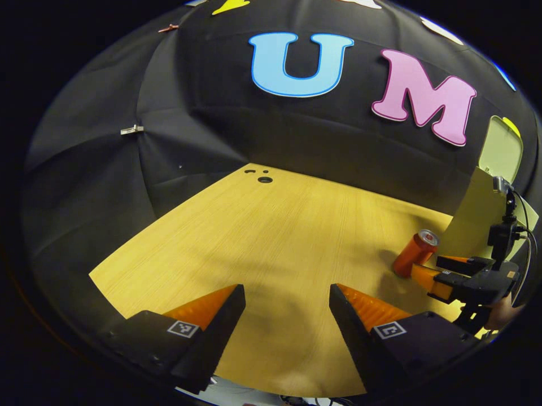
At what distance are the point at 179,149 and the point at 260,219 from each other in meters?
0.492

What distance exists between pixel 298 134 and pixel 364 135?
219mm

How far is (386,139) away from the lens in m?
0.457

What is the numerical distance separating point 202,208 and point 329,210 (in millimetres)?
371

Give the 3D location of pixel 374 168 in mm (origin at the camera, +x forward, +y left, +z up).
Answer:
(548, -356, 142)

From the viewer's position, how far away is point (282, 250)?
369 mm

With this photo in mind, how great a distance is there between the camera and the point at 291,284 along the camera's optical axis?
294 millimetres

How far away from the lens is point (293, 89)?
0.450 meters

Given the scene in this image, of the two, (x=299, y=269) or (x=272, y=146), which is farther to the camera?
(x=272, y=146)

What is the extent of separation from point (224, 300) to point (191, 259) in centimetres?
24.7

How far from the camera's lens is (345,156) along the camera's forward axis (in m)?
0.567

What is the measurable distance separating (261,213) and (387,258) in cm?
35.2

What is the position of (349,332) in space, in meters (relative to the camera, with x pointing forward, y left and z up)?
(0.080, -0.049, -0.096)

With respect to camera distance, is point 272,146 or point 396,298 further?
point 272,146

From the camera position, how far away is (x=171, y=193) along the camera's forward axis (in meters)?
0.711

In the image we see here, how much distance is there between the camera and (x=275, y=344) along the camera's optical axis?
186 millimetres

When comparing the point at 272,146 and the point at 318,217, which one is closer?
the point at 318,217

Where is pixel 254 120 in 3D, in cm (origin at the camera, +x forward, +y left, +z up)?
(58.4, 6.4, 33.2)

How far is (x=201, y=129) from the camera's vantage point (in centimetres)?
63.6

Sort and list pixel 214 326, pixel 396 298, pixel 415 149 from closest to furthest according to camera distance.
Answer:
pixel 214 326
pixel 396 298
pixel 415 149

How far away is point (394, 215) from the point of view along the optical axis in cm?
52.3

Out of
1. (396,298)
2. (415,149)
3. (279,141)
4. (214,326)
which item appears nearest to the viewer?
(214,326)

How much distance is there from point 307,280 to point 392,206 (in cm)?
50.2
